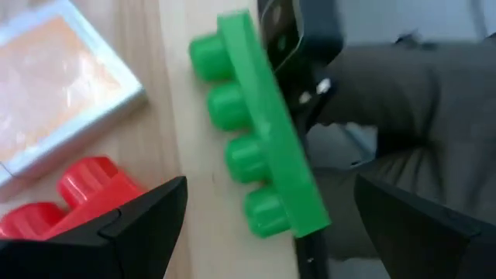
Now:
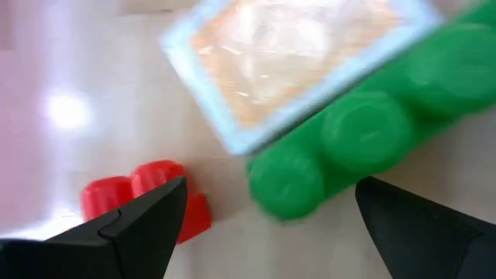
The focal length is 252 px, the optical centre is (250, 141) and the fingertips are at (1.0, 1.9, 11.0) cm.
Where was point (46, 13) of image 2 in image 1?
out of view
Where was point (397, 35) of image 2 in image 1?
[116, 95]
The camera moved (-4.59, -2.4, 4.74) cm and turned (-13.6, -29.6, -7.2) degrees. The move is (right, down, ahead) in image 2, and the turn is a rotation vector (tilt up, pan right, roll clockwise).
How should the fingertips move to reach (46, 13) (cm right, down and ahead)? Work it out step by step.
In image 1: out of view, so can't triangulate
Estimated depth ≈ 16.2 cm
Right of the camera ≈ -13.3 cm
Down from the camera ≈ -8.4 cm
From the fingertips = (right, down, depth) - fingertips = (-13.3, -8.4, 16.2) - (1.0, 1.9, 11.0) = (-14.3, -10.3, 5.2) cm
Would the fingertips close on that exact spot? no
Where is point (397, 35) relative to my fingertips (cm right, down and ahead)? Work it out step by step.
In image 1: (116, 95)
Lens distortion: small
Corrected for the turn = (116, 95) rotated by (13.6, 29.6, 7.2) degrees = (263, 30)
Shift in x = 263 - 397 = -134 px
Pixels from centre = 263 - 250 = 13 px
Depth = (focal length · move right - pixels from centre · move ahead) / shift = (252 · (-4.59) - 13 · 4.74) / (-134) = (-1156.68 - 61.62) / (-134) = -1218.3 / (-134) = 9.1 cm
Right of the camera = (x - centre x) · depth / focal length = (397 - 250) · 9.1 / 252 = 5.3 cm
Down from the camera = (y - centre y) · depth / focal length = (35 - 141) · 9.1 / 252 = -3.8 cm
From the fingertips = (right, down, depth) - fingertips = (5.3, -3.8, 9.1) - (1.0, 1.9, 11.0) = (4.3, -5.7, -1.9) cm
Would the fingertips close on that exact spot? no
